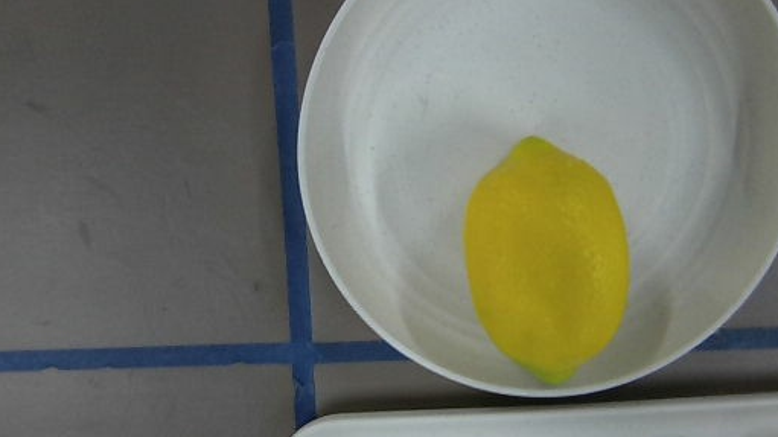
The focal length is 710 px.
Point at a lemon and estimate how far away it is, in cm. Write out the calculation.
Position in the image: (545, 256)
Endpoints: (477, 185), (617, 331)
Span in the image = sqrt((617 - 477)^2 + (331 - 185)^2) = 202 px
True span: about 7.3 cm
Depth = focal length * true span / span in the image = 710 * 7.3 / 202 = 25.7 cm
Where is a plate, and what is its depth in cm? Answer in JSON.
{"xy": [497, 40], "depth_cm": 29.2}
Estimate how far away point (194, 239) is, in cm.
31.3
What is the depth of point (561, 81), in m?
0.295
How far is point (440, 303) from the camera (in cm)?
30.7
